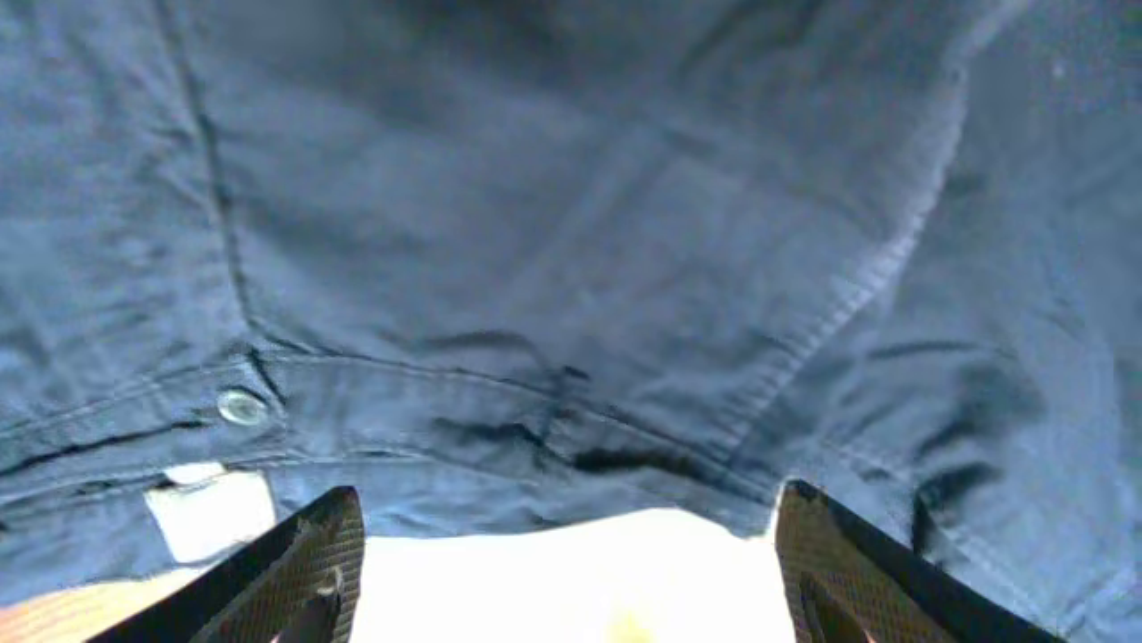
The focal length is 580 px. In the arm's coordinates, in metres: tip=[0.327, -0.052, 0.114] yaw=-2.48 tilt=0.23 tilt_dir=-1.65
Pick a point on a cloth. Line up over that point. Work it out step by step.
Cloth: pixel (525, 265)
Going straight down, the gripper lands at: (515, 326)
Error right in the picture ≈ 0.004 m
Error up in the picture ≈ 0.023 m
Picture right, in the arm's axes = (cos(yaw), sin(yaw)) = (cos(-2.48), sin(-2.48)) = (-0.789, -0.614)
Picture up, in the arm's axes = (-sin(yaw), cos(yaw)) = (0.614, -0.789)
Move = error right * picture right + error up * picture up = 0.004 * (-0.789, -0.614) + 0.023 * (0.614, -0.789) = (0.011, -0.021) m
Target = tip + move = (0.327, -0.052) + (0.011, -0.021) = (0.338, -0.073) m
Length of the move = sqrt(0.011^2 + (-0.021)^2) = 0.024 m
Already lined up (within 0.02 m)? 0.024 >= 0.02, so no
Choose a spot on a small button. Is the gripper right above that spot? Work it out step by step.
Small button: pixel (243, 409)
Going straight down, the gripper lands at: (515, 326)
Error right in the picture ≈ -0.100 m
Error up in the picture ≈ -0.029 m
Picture right, in the arm's axes = (cos(yaw), sin(yaw)) = (cos(-2.48), sin(-2.48)) = (-0.789, -0.614)
Picture up, in the arm's axes = (-sin(yaw), cos(yaw)) = (0.614, -0.789)
Move = error right * picture right + error up * picture up = -0.100 * (-0.789, -0.614) + (-0.029) * (0.614, -0.789) = (0.061, 0.084) m
Target = tip + move = (0.327, -0.052) + (0.061, 0.084) = (0.388, 0.032) m
Length of the move = sqrt(0.061^2 + 0.084^2) = 0.104 m
Lined up (within 0.02 m)? 0.104 >= 0.02, so no
